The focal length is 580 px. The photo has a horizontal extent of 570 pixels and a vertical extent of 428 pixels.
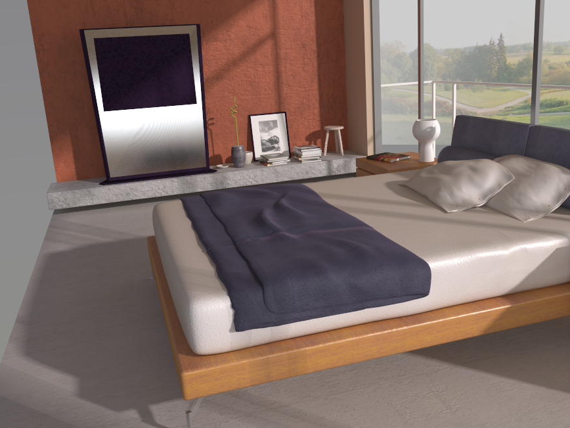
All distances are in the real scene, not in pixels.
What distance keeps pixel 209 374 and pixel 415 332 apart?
91cm

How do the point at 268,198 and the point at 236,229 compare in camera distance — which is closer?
the point at 236,229

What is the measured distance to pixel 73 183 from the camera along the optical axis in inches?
249

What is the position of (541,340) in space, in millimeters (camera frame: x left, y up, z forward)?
(-1307, -642, 2958)

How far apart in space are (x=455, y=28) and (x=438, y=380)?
21.4 m

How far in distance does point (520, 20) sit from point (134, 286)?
68.0 ft

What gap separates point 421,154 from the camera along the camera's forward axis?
4.74m

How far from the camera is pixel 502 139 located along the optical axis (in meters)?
3.90

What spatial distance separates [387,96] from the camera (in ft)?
76.9

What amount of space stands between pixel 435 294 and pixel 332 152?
187 inches

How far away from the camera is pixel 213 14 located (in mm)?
6533

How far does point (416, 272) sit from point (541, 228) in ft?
2.68

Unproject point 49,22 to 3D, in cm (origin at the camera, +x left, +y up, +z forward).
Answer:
(245, 200, 608)

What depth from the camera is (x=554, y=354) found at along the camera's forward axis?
9.25 ft

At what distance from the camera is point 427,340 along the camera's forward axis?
8.49 ft

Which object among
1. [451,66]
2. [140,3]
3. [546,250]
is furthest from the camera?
[451,66]

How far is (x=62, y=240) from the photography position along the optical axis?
524cm

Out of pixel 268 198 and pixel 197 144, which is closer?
pixel 268 198

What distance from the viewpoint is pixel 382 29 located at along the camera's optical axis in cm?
2280

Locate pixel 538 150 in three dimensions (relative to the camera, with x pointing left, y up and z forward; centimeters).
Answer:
(-157, 39, 357)

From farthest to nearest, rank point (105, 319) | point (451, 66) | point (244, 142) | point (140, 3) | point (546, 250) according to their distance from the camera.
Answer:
1. point (451, 66)
2. point (244, 142)
3. point (140, 3)
4. point (105, 319)
5. point (546, 250)

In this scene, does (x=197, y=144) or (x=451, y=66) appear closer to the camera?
(x=197, y=144)

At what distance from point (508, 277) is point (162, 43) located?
4.58 metres
